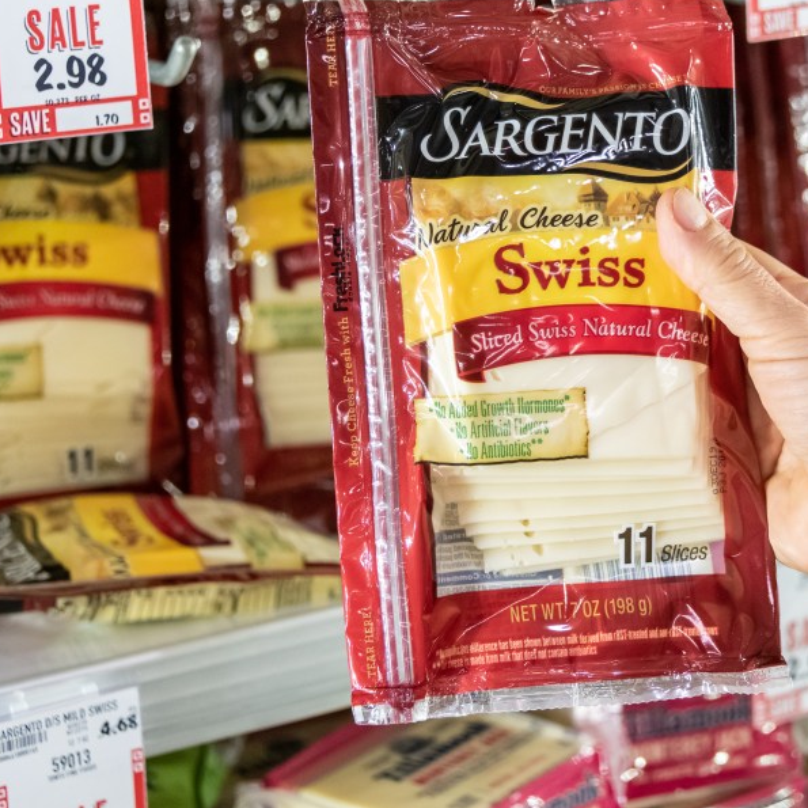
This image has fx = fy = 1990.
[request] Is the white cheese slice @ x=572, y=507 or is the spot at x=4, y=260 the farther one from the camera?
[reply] the spot at x=4, y=260
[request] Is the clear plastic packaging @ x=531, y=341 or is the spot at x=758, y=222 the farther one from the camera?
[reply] the spot at x=758, y=222
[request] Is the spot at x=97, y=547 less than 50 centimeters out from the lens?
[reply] no
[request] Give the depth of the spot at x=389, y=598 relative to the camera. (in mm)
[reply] 621 millimeters
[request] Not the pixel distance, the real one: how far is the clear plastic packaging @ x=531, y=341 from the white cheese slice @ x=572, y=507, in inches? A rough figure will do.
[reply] 2 inches
